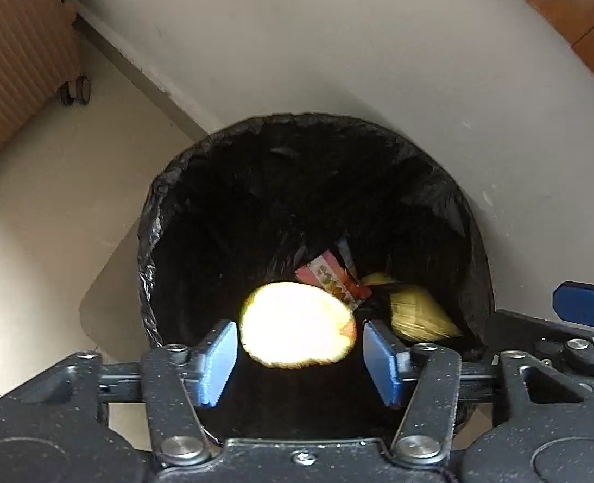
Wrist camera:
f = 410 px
> Which one is closer to the lens, point <123, 343> or point <191, 34>, in this image?
point <191, 34>
> Distance from point <145, 276> to point <191, 34>?
roughly 32.4 cm
> For point <352, 214> and point <488, 276>, whose distance to the camera is larger?
point <352, 214>
> How far from the camera would you say point <36, 275> is?
roughly 60.9 cm
> Find the distance between point <525, 31> and point <36, 275>.
roughly 75.1 cm
> Of point <145, 276> and point <525, 31>, which has the smaller depth?
point <525, 31>
> Length of the straight line joining point <488, 276> and point <352, 214>?
roughly 15.0 cm
